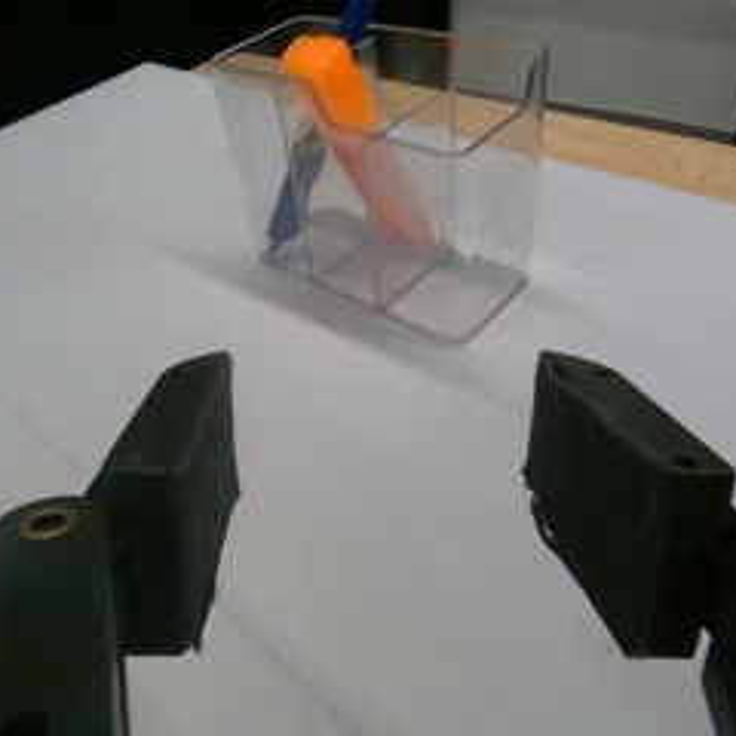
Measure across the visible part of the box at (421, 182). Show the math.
True size ≈ 13.4 cm
Edge pixels: (234, 158), (535, 198)
Size in the image = √((535 − 234)² + (198 − 158)²) = 304 px
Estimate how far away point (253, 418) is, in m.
0.263
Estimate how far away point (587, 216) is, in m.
0.332
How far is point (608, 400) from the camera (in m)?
0.085
